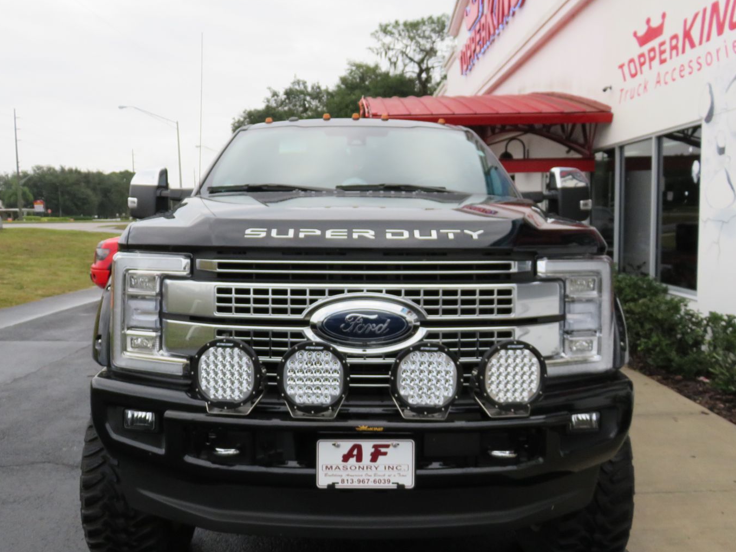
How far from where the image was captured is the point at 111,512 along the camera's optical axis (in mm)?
2680

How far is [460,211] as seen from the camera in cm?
271

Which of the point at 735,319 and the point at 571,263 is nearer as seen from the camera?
the point at 571,263

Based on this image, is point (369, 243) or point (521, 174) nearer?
point (369, 243)

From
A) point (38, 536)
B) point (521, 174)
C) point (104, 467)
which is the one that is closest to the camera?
point (104, 467)

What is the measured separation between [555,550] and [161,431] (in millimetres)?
1547

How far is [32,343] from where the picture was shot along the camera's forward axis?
27.3 ft

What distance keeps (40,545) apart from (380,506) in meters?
1.80

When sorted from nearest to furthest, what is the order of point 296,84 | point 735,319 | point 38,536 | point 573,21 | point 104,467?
point 104,467 < point 38,536 < point 735,319 < point 573,21 < point 296,84

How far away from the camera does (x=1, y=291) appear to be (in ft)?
45.0

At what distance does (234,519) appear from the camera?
7.62 feet

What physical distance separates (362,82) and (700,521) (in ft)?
192

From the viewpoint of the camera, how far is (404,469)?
2278 millimetres

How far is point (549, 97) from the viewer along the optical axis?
11.3 meters

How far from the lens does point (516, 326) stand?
7.99 ft

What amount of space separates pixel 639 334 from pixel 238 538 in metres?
4.79

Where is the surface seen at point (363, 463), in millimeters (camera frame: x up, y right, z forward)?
(-585, -13, 2278)

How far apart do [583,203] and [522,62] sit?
12123mm

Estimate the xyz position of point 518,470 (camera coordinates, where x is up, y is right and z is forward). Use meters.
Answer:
(-0.62, 0.47, 2.33)

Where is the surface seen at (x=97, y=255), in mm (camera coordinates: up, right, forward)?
(262, -3449, 9217)

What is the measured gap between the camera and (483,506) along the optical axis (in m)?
2.35

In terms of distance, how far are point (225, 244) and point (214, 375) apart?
429mm

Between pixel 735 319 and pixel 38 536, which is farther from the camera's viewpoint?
pixel 735 319
